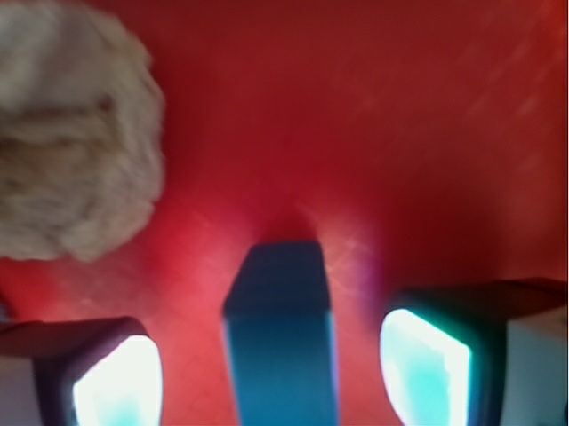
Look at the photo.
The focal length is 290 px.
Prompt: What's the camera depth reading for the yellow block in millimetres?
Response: not in frame

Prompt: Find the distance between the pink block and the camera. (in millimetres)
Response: no pink block in this image

